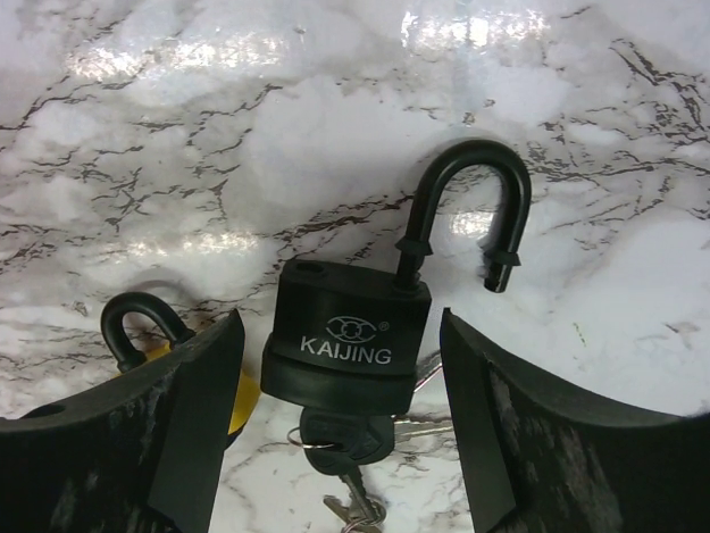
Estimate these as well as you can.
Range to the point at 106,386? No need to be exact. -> 0.09 metres
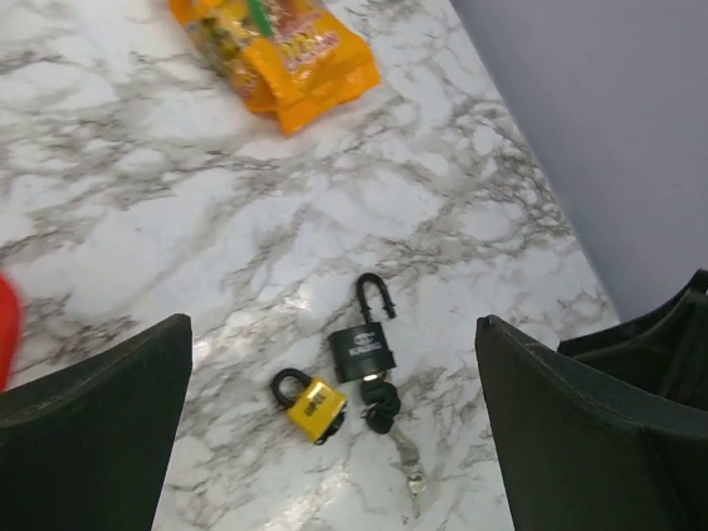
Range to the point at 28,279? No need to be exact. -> 0.38 metres
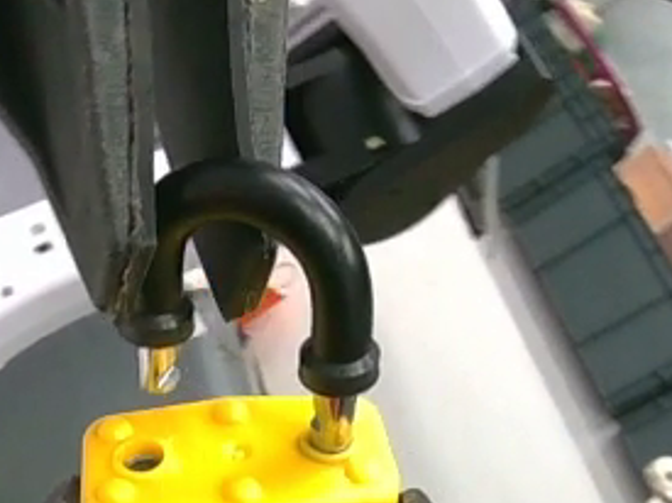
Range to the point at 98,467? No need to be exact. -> 0.13 metres
